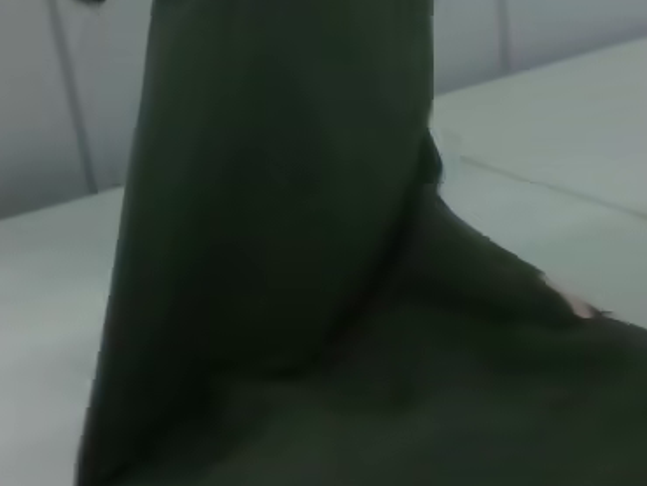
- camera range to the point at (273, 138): 44.3 centimetres
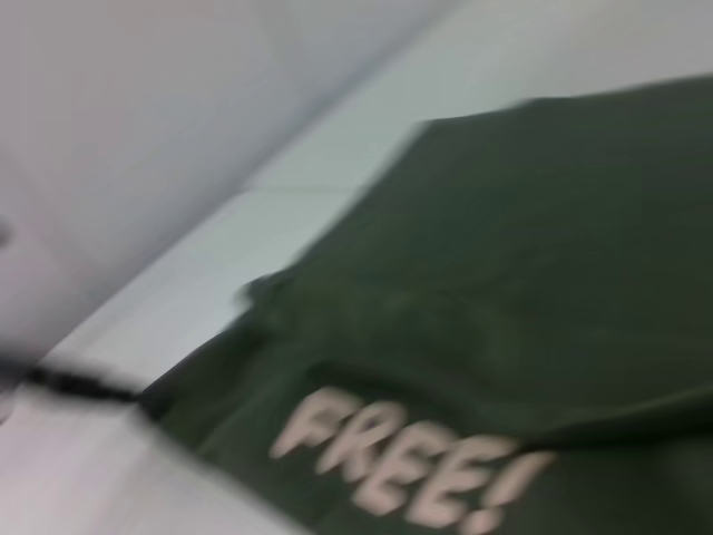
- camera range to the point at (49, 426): 63.8 centimetres
